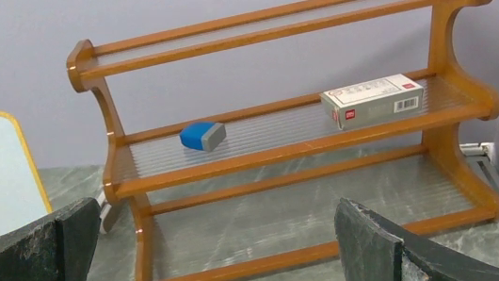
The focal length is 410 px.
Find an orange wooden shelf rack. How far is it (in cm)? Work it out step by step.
Pixel: (149, 162)
Opposite edges: (103, 173), (494, 89)
Apparent size = √((494 - 103)² + (173 - 89)²) = 400 px
Real size ≈ 49.5 cm
Depth = focal length · real size / apparent size = 410 · 49.5 / 400 = 50.7 cm
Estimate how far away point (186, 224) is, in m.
0.654
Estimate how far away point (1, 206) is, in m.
0.517
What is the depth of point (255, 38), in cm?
44.2
